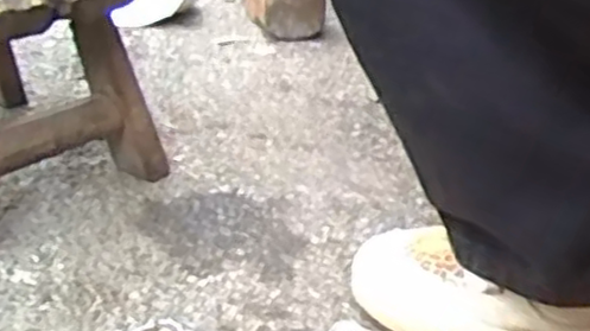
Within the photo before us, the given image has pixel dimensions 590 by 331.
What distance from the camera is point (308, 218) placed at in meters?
0.658

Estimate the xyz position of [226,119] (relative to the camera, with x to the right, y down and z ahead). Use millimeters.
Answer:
(-70, -47, 817)

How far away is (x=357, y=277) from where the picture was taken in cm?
53.9

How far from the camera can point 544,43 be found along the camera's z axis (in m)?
0.393

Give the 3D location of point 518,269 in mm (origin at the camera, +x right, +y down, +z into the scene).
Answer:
(121, 57, 451)

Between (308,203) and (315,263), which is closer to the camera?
(315,263)

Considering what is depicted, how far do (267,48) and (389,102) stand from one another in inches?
22.00

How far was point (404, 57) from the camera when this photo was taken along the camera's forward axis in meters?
0.427

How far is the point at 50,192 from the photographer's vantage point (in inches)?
26.39

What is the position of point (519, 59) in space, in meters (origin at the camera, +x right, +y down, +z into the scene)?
(0.108, -0.051, 0.398)

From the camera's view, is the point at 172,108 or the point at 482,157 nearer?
the point at 482,157

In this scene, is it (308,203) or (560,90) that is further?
(308,203)

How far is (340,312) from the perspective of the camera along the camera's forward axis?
550mm

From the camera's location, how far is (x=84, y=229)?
0.623 m

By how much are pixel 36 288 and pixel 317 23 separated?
573 millimetres

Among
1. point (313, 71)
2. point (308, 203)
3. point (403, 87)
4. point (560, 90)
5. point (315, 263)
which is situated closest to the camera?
point (560, 90)

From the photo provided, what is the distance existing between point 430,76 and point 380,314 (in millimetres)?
171

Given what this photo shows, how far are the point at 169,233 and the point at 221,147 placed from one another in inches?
6.13

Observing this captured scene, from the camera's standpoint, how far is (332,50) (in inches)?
39.59

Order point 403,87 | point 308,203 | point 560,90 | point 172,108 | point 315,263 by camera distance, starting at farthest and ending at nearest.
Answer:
point 172,108 > point 308,203 > point 315,263 > point 403,87 > point 560,90

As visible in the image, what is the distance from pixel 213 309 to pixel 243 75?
1.424 feet

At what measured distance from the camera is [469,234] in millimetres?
491

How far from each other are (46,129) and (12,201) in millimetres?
87
